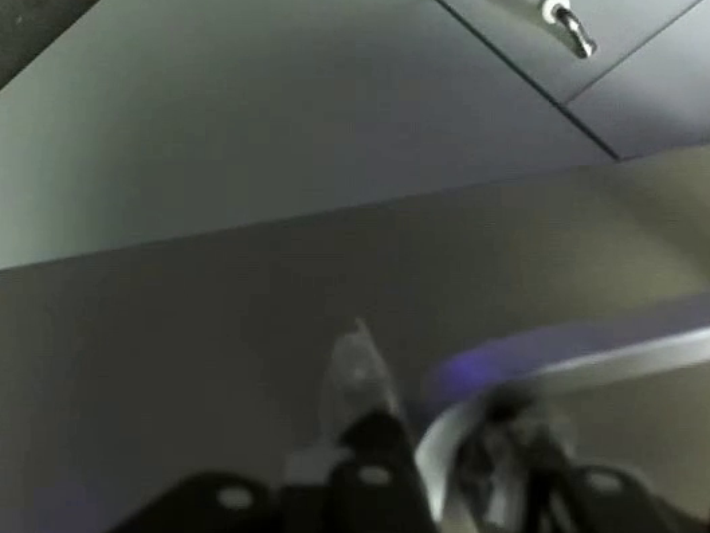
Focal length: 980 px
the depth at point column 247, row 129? 79.9 centimetres
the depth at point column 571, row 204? 25.3 centimetres
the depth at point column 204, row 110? 85.2 centimetres
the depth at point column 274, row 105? 79.7 centimetres
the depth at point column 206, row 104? 85.9 centimetres
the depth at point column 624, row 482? 13.0 centimetres
